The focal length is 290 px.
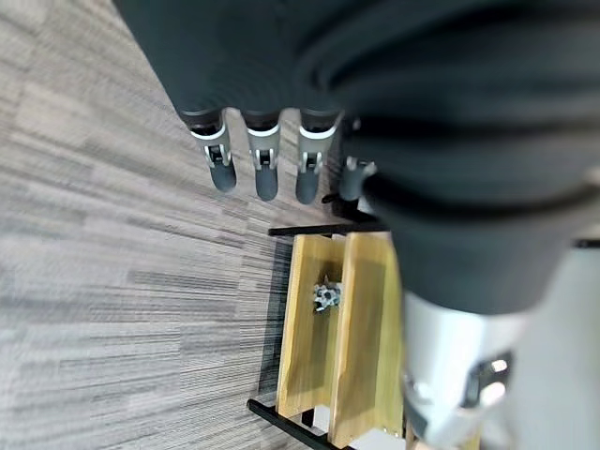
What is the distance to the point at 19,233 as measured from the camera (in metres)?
0.479

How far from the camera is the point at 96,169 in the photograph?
559 millimetres

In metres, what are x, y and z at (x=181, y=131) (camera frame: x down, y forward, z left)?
(-0.262, 0.680, 0.291)

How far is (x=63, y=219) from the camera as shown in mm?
524

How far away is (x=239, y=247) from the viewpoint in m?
0.815

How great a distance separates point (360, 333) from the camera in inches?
30.29

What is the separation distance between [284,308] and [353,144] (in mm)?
914

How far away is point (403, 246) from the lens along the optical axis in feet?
0.248

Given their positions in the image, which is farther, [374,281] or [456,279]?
[374,281]

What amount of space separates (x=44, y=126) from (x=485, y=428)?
42.80 inches

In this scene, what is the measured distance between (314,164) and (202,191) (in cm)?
64.3

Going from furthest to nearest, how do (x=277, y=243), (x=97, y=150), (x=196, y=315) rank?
1. (x=277, y=243)
2. (x=196, y=315)
3. (x=97, y=150)

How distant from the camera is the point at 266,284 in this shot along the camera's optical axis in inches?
35.11

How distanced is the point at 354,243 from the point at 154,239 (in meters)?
0.475

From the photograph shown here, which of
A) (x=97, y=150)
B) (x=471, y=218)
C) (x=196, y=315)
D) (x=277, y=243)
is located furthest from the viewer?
(x=277, y=243)

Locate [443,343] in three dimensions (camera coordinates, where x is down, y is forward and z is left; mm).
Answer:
(28, 80, -38)

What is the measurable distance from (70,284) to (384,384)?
762 mm

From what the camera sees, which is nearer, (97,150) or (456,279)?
(456,279)

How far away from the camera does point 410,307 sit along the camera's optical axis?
8.2cm

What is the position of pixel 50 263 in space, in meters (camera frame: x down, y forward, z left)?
(0.036, 0.510, 0.450)

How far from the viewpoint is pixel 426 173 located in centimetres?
5.8

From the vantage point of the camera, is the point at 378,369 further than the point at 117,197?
Yes

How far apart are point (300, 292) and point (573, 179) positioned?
0.820 m
